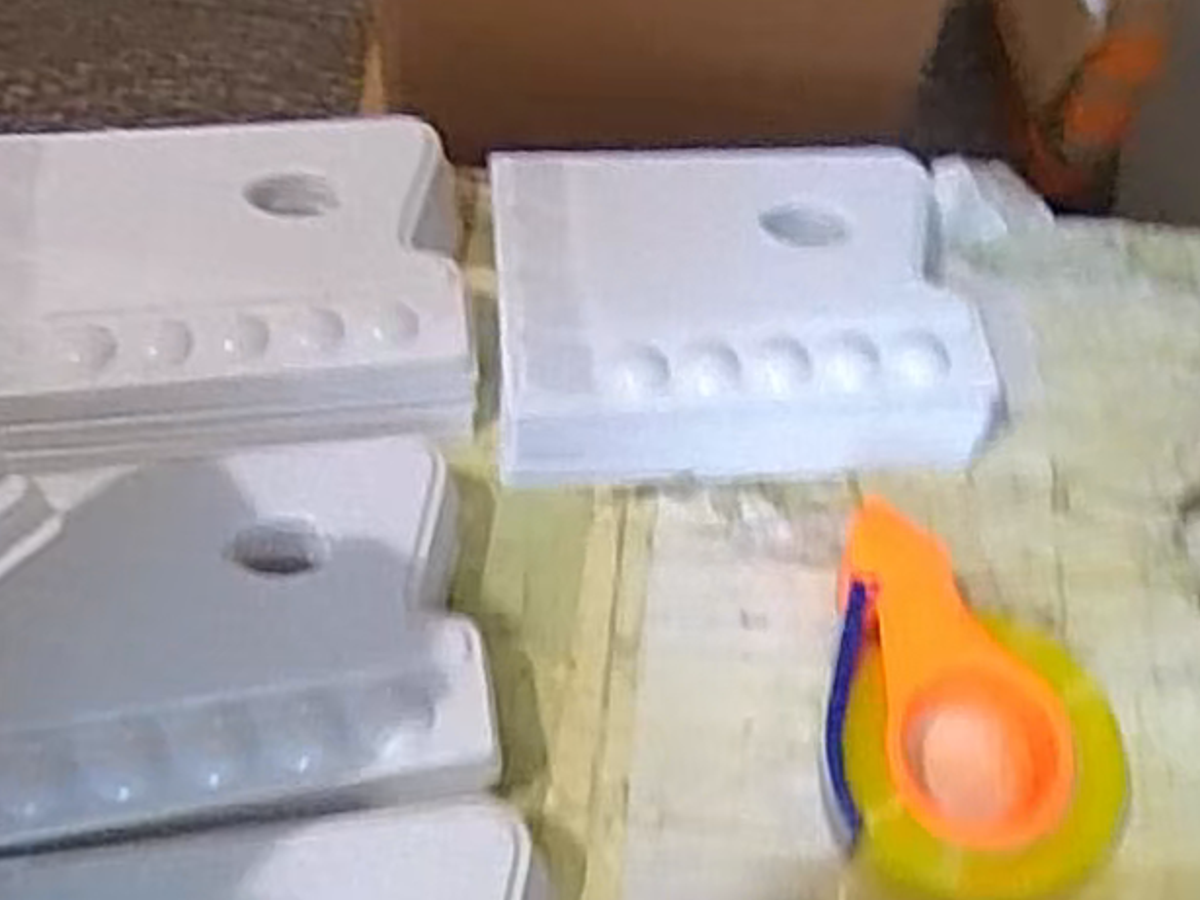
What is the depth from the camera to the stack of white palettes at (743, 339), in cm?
72.6
